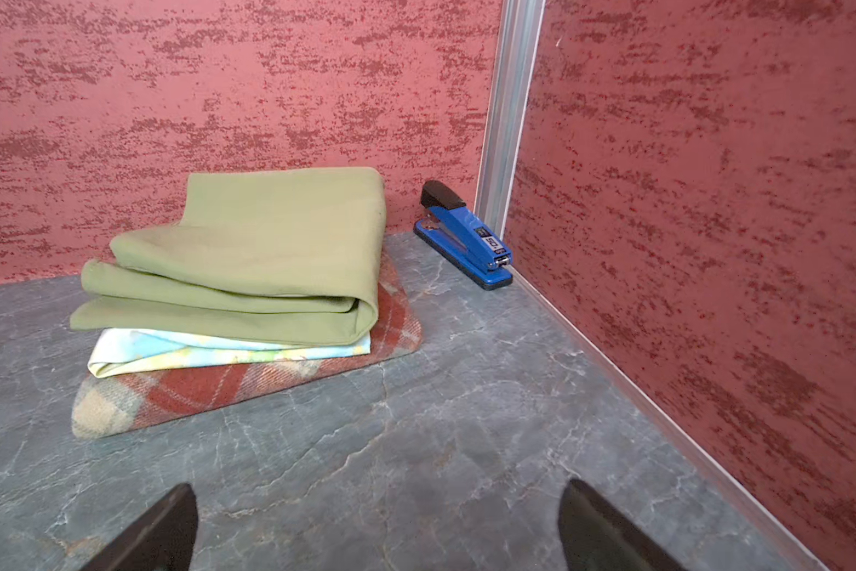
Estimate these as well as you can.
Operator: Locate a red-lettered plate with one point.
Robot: I don't see a red-lettered plate.
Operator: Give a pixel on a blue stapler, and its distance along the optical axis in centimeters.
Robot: 468,238, 38.8 centimeters
